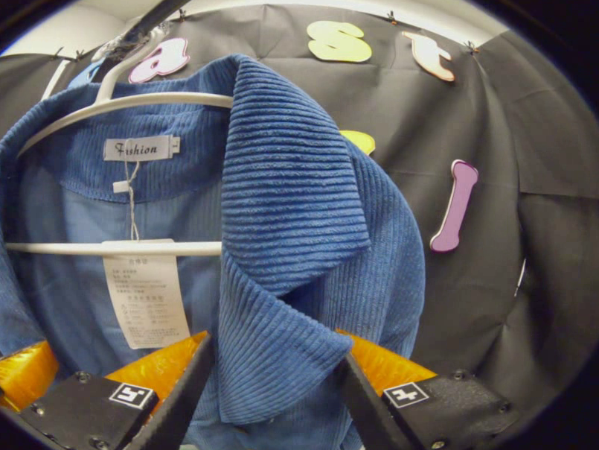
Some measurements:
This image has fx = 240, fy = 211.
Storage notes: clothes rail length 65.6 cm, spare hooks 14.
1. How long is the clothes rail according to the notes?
The clothes rail is 65.6 cm long.
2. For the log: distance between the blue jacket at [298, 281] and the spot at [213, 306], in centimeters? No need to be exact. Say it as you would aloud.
Eight centimetres.
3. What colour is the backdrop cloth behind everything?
The backdrop cloth is black.
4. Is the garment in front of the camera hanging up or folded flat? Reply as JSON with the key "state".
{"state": "hanging up"}
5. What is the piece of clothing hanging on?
A clothes hanger
